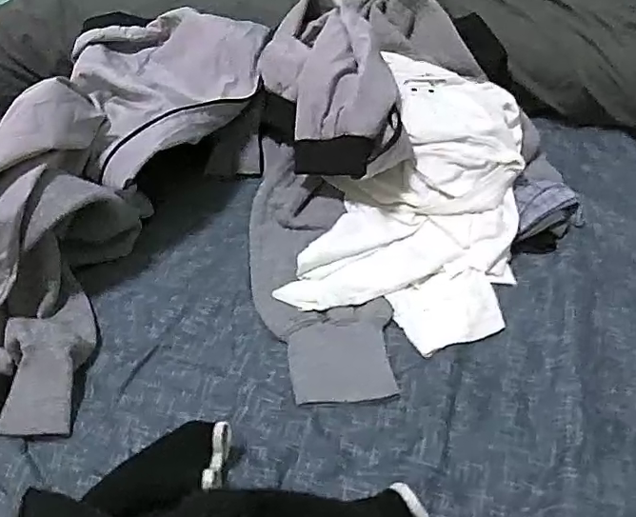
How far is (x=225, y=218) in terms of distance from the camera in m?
0.639

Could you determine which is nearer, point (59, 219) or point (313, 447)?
point (313, 447)

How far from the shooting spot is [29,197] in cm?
47.8

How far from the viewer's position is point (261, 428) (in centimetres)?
41.6

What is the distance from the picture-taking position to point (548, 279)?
54.1cm

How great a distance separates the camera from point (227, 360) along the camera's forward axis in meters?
0.476

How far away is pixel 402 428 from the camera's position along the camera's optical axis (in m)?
0.413

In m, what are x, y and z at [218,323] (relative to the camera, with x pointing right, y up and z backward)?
(-0.088, -0.057, -0.510)

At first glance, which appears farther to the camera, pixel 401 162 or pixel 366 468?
pixel 401 162

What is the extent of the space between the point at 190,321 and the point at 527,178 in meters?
0.387

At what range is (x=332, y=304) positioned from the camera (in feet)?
1.668

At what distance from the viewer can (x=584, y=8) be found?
77.1 centimetres

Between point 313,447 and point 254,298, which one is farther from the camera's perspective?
point 254,298

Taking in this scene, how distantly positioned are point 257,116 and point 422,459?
468 mm

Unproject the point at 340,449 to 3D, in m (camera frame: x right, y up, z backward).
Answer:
(0.017, -0.134, -0.399)

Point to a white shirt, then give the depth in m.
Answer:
[427, 212], 0.584 m

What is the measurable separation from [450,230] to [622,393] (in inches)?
8.86

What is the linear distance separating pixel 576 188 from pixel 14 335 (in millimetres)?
631
